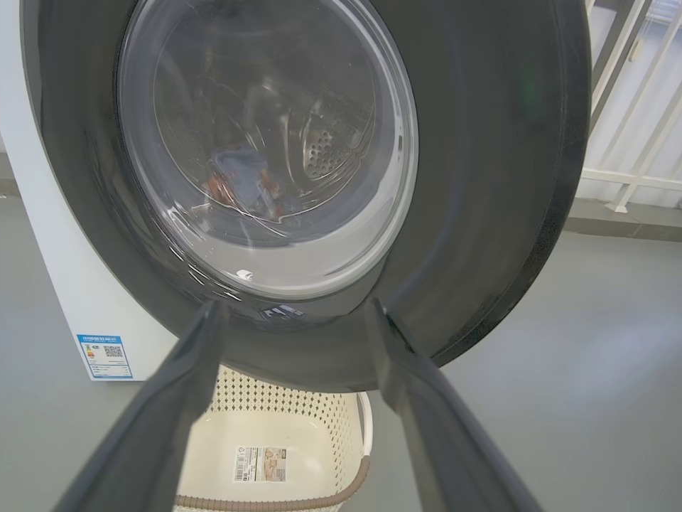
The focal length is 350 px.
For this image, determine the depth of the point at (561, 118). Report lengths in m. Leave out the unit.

0.179

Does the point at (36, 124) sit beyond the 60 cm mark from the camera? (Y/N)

N

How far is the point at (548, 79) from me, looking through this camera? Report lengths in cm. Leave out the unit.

17.3

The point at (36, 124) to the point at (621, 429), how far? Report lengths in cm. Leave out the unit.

99.9

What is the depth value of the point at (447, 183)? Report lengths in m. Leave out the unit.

0.223

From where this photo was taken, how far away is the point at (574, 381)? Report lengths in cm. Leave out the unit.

76.1

